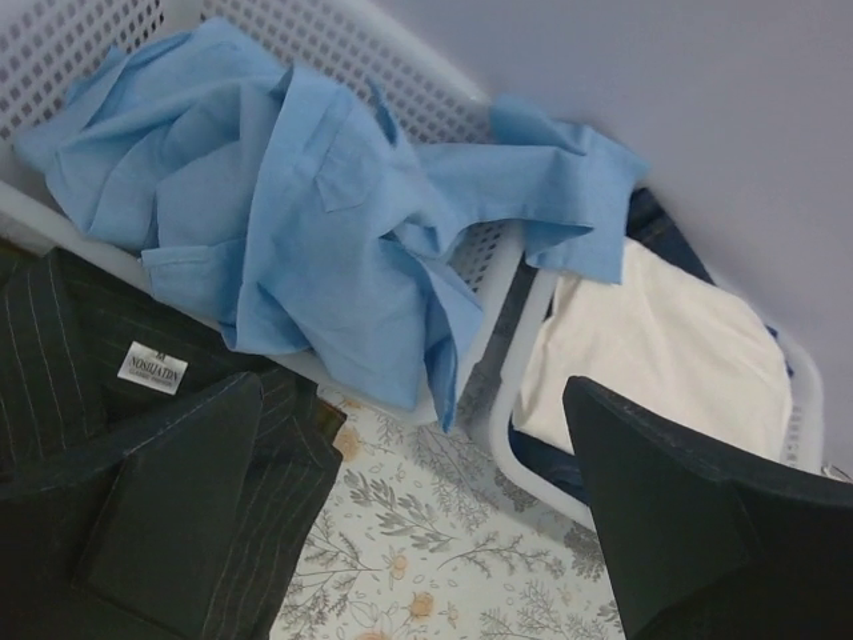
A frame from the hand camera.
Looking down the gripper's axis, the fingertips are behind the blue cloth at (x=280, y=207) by 0.122 meters.
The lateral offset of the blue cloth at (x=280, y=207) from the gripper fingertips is 0.064 meters left.
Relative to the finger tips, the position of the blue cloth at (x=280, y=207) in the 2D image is higher.
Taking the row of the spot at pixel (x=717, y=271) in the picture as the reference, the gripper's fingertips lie below it.
